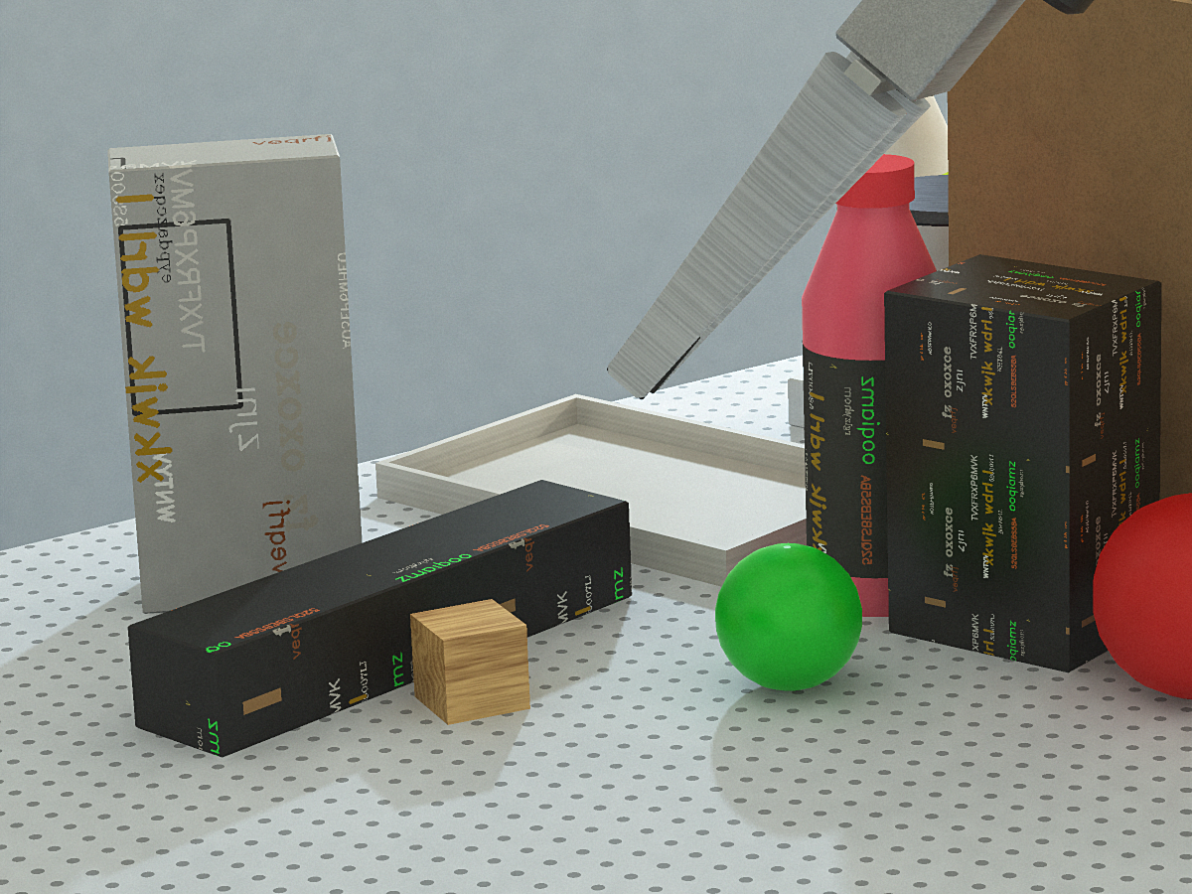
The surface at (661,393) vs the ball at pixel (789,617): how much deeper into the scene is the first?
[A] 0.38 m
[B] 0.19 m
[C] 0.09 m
[A]
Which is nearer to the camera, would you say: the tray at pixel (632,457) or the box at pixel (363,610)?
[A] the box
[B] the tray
[A]
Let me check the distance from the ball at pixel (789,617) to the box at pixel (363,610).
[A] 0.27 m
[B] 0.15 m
[B]
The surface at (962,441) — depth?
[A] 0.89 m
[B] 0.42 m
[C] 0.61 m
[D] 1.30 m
[D]
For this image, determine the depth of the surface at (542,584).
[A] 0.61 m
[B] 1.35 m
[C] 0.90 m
[B]
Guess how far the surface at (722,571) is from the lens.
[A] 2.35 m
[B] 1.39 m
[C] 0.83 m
[B]
